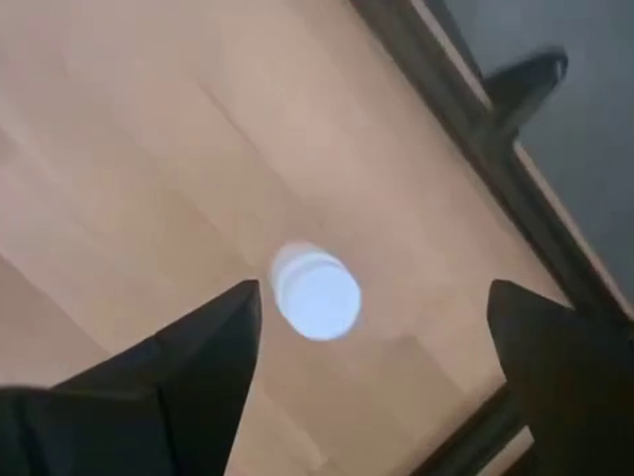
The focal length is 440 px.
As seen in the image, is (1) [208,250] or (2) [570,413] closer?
(2) [570,413]

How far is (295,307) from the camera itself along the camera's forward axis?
0.705 feet

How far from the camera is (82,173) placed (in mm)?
245

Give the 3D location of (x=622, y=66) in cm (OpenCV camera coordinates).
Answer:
(74.7, -41.9, 102.7)

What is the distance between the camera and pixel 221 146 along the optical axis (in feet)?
0.845

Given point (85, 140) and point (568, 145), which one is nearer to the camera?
point (85, 140)

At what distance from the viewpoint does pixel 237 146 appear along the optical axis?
10.21 inches

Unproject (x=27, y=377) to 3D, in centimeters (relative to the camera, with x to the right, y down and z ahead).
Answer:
(-16.7, 8.0, 25.3)

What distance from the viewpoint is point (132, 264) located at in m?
0.256

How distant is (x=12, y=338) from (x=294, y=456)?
0.186 metres

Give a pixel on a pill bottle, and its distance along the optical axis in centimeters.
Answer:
(317, 291), 21.5 centimeters

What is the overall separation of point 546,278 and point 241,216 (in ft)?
0.736

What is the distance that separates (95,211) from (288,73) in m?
0.137

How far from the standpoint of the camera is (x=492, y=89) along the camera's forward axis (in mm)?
275

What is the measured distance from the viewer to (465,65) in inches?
11.07

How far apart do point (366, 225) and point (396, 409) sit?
0.433 ft

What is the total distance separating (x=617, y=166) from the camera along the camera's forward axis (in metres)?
1.051

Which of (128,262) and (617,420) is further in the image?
(128,262)
